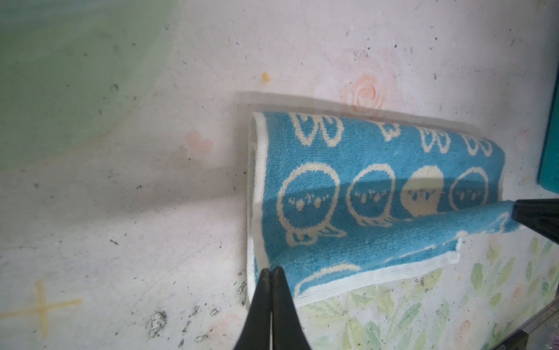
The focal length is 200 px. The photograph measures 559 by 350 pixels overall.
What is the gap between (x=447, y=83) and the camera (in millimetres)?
195

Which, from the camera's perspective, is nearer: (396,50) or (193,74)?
(193,74)

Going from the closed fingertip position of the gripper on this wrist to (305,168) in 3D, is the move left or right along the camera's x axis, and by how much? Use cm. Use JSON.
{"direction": "right", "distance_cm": 2.1}

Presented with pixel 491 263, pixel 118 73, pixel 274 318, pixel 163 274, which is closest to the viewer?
pixel 274 318

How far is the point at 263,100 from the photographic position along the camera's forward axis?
132mm

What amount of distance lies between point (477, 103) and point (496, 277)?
26.6cm

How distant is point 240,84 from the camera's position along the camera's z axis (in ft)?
0.413

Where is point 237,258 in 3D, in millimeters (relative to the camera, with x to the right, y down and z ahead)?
(-26, 61, 144)

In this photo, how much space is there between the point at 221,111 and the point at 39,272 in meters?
0.127

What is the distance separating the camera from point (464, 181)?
7.46 inches

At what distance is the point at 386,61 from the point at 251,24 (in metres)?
0.116

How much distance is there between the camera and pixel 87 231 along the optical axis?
10.9 cm

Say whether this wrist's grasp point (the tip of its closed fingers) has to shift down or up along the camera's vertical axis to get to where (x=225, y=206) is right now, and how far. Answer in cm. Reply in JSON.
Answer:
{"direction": "up", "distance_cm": 2.6}

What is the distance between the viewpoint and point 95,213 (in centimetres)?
10.9

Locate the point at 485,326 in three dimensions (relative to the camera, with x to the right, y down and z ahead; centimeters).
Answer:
(34.1, 23.6, 31.5)

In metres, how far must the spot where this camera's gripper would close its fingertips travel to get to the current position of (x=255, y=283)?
0.061

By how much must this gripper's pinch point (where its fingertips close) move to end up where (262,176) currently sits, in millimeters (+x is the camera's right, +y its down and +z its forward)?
(-5, -47, 19)

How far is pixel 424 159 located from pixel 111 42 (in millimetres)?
227

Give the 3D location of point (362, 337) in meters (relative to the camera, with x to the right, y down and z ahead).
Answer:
(0.097, 0.169, 0.210)

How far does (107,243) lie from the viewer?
0.113m

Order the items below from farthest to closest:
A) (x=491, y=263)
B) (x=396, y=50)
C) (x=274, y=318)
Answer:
1. (x=491, y=263)
2. (x=396, y=50)
3. (x=274, y=318)

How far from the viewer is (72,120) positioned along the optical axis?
0.100 metres

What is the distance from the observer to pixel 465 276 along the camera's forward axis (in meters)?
0.269

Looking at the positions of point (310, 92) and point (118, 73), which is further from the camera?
point (310, 92)

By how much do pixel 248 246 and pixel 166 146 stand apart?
8.3cm

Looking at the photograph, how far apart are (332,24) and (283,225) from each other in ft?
0.450
